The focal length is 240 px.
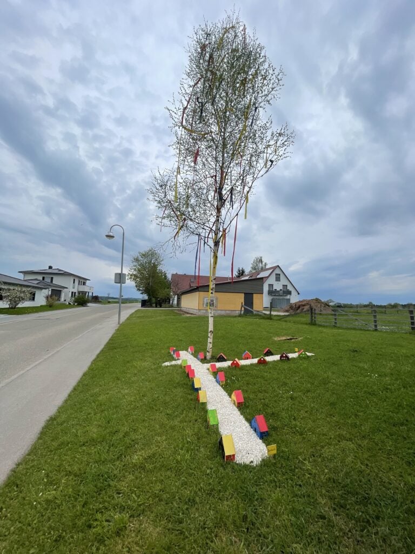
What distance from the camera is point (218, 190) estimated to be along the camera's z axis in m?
7.11

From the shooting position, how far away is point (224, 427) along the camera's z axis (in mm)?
3350

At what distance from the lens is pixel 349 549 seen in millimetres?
1729

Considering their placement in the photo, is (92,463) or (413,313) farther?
(413,313)

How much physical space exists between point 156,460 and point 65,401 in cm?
272

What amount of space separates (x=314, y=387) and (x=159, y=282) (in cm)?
4102

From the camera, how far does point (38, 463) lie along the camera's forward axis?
2.72 meters

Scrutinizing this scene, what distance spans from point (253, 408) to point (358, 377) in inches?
104

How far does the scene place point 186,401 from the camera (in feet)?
13.6

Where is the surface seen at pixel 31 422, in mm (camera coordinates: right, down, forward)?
(-2731, 2246, 3734)

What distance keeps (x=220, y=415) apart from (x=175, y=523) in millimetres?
1736

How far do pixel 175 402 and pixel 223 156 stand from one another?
6411 mm

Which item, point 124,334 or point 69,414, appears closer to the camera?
point 69,414

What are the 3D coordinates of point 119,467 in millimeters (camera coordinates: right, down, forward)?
(-948, 2045, 2590)

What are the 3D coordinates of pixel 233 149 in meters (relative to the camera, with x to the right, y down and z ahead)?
(0.76, -3.72, 7.02)

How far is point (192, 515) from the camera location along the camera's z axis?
2.03 metres

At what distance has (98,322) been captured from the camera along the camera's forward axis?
17.9m

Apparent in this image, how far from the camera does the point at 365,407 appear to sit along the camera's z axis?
378cm

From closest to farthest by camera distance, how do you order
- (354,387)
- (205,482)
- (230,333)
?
(205,482) < (354,387) < (230,333)

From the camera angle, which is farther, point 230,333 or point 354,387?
point 230,333

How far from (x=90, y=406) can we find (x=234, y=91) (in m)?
8.43

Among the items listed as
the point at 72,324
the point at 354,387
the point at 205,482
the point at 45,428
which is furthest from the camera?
the point at 72,324

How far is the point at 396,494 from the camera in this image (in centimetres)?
219
